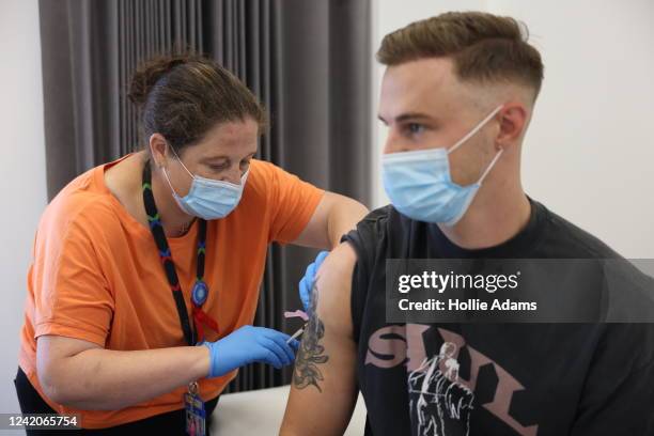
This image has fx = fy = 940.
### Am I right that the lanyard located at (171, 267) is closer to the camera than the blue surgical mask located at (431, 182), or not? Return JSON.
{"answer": false}

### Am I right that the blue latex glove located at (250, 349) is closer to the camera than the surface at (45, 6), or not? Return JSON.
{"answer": true}

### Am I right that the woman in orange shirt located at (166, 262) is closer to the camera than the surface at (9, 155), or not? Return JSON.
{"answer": true}

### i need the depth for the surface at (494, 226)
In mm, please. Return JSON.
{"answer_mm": 1456}

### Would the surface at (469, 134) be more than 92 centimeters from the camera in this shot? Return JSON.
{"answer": true}

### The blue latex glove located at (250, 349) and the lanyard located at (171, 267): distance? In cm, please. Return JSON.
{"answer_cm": 21.4}

